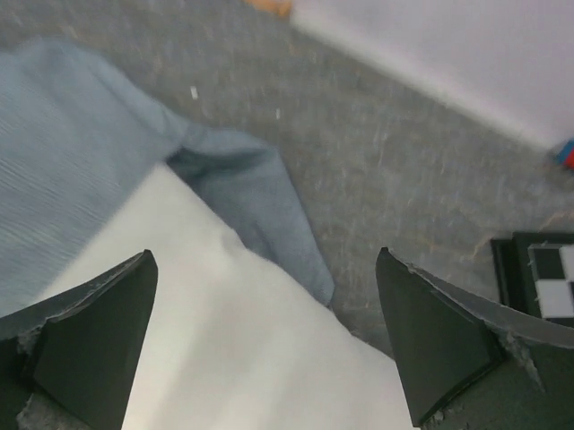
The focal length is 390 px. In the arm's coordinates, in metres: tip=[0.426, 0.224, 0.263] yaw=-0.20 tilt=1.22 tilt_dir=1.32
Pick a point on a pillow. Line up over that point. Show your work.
Pillow: at (232, 340)
Spot straight below the gripper: (249, 289)
Gap right in the image ~ -0.009 m
Gap up in the image ~ -0.028 m
Image right, in the arm's axes = (cos(yaw), sin(yaw)) = (cos(-0.20), sin(-0.20)) = (0.980, -0.199)
Image up, in the arm's axes = (-sin(yaw), cos(yaw)) = (0.199, 0.980)
Move = gap right * image right + gap up * image up = -0.009 * (0.980, -0.199) + (-0.028) * (0.199, 0.980) = (-0.014, -0.026) m
New position = tip + move = (0.426, 0.224) + (-0.014, -0.026) = (0.412, 0.198) m
Length of the move = sqrt((-0.014)**2 + (-0.026)**2) = 0.030 m
Already lined up (within 0.02 m)? 0.030 >= 0.02, so no
